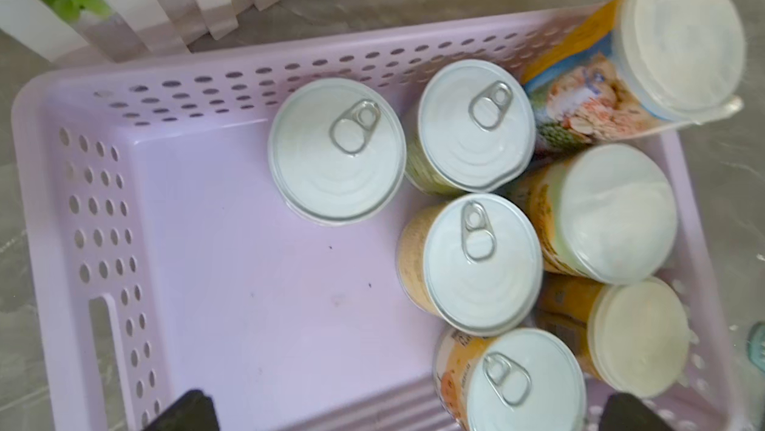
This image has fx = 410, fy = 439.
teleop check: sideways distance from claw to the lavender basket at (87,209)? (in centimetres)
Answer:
left 15.0 cm
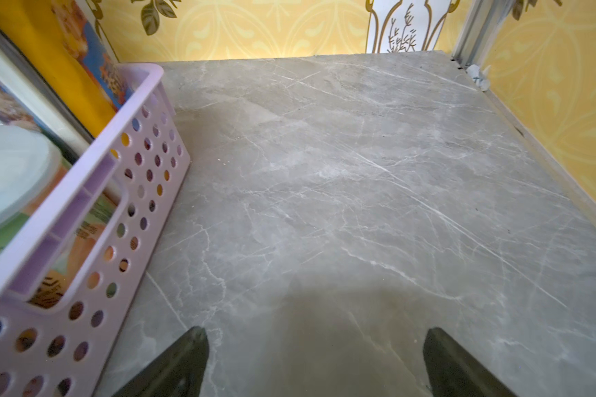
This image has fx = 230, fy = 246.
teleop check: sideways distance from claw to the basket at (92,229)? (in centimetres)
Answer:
left 12.0 cm
